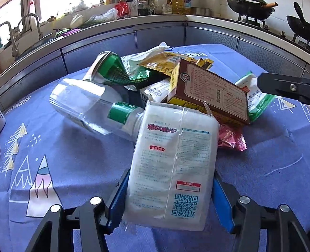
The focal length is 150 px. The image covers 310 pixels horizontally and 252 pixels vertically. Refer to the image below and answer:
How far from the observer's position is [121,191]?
0.287 feet

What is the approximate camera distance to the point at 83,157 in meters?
0.18

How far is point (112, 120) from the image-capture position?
169mm

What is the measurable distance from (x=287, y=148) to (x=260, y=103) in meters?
0.09

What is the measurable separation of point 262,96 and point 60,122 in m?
0.36

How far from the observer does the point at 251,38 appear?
1.697ft

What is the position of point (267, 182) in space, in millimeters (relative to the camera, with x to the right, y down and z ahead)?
(143, 71, 137)

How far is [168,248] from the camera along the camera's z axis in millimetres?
107

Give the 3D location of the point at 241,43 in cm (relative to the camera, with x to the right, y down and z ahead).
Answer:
(43.1, -44.2, 58.0)

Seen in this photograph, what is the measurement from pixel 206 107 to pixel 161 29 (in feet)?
2.63

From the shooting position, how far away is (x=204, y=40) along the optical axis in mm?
760

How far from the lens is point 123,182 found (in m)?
0.09

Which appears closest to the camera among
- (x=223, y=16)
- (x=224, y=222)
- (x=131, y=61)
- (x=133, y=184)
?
(x=224, y=222)

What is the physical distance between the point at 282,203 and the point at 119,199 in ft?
0.63

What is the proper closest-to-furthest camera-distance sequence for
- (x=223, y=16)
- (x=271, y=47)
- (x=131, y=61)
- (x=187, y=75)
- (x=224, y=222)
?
(x=224, y=222), (x=187, y=75), (x=131, y=61), (x=271, y=47), (x=223, y=16)

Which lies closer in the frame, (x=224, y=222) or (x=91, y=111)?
(x=224, y=222)

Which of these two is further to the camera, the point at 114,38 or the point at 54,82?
the point at 114,38

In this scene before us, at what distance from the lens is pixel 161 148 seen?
10.3cm

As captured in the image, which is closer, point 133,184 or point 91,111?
point 133,184

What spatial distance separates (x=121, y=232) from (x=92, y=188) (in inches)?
2.47

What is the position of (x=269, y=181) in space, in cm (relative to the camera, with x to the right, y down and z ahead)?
(14.8, 7.1, 13.7)

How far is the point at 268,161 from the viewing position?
0.16 meters

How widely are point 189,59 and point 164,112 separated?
0.17 meters
